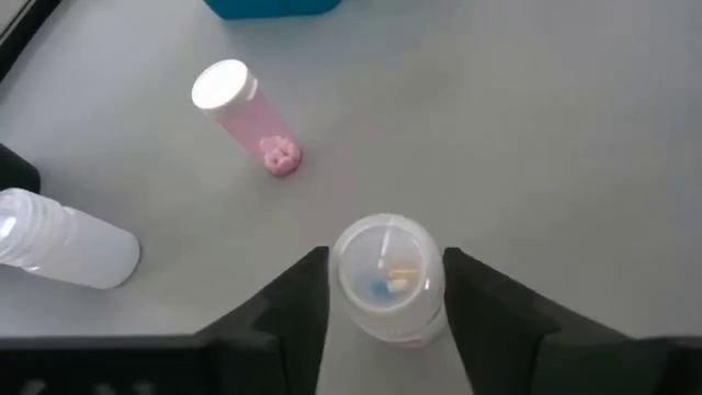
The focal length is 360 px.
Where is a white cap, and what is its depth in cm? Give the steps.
Location: (225, 86)
Endpoints: (200, 107), (248, 69)
Span in pixels = √((248 − 200)² + (107 − 69)²) = 61 px
Physical span ≈ 2.4 cm
Depth = focal length × physical span ÷ span in pixels = 360 × 2.4 ÷ 61 = 14.2 cm
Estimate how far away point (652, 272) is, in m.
0.120
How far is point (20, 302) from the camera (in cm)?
20.1
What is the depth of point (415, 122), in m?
0.180
